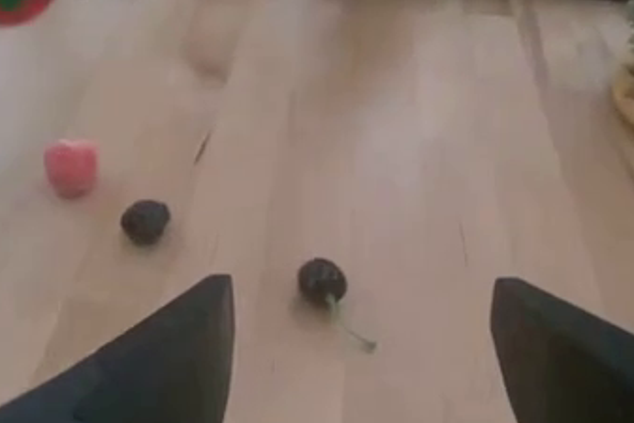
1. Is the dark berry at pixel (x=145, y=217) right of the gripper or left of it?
Confirmed: left.
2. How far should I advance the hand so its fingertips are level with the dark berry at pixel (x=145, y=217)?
Approximately 20.9 cm.
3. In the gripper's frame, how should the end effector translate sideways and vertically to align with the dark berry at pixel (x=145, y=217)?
Shift 10.0 cm left and 6.3 cm down.
